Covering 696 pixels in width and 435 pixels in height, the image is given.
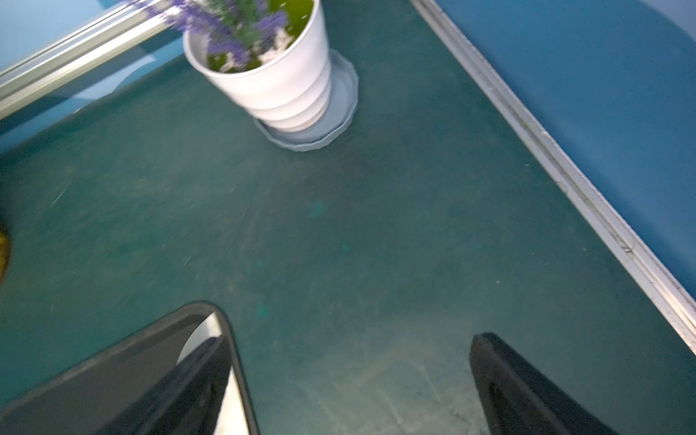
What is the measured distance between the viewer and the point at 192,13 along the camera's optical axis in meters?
0.196

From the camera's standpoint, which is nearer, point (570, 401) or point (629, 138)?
point (570, 401)

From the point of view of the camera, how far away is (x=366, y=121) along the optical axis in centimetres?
33.3

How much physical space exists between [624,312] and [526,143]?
6.99 inches

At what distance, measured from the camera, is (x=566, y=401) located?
2.50 inches

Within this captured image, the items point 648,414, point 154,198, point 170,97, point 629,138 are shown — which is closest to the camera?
point 648,414

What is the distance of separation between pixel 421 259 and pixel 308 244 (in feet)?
0.412

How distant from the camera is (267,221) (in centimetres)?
31.3

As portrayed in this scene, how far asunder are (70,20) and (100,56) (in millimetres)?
53

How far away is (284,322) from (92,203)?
1.036 feet

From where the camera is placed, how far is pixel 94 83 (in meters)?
0.393

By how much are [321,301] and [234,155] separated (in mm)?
212

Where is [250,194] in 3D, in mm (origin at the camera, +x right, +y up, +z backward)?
(-123, 27, -325)

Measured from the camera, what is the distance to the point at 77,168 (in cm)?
37.0

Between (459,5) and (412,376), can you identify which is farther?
(459,5)

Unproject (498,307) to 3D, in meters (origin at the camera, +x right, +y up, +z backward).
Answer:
(0.147, -0.082, -0.260)

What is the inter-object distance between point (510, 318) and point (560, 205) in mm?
124

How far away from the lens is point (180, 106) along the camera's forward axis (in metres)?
0.378

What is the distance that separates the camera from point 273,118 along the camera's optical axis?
11.22 inches

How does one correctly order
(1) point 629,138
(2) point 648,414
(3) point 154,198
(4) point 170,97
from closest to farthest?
(2) point 648,414, (1) point 629,138, (3) point 154,198, (4) point 170,97

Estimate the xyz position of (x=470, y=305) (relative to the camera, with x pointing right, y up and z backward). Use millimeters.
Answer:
(122, -82, -263)

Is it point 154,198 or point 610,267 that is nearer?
point 610,267

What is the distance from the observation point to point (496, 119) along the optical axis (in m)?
0.313
